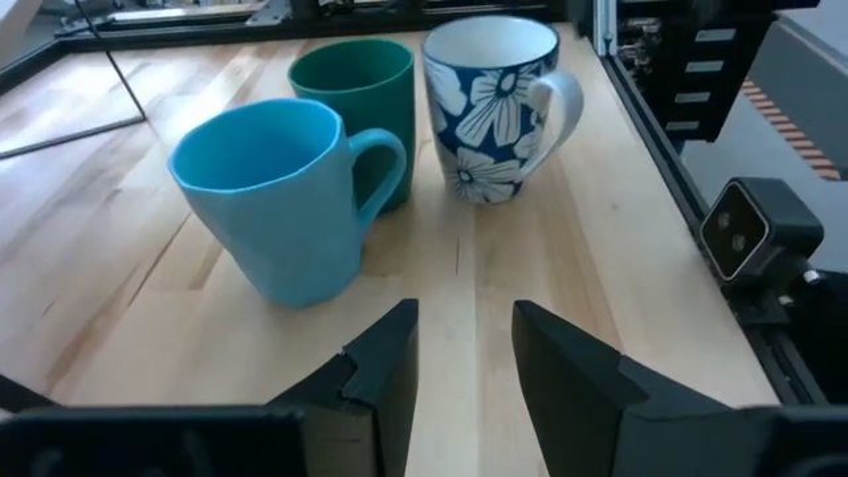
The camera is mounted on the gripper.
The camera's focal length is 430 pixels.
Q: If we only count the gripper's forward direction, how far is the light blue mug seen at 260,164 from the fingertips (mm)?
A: 165
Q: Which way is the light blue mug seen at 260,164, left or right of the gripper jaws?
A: left
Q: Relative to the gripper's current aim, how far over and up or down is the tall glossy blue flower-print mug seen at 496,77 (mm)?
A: 28 right; 60 up
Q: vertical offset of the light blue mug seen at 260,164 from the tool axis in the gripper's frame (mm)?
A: 10 up
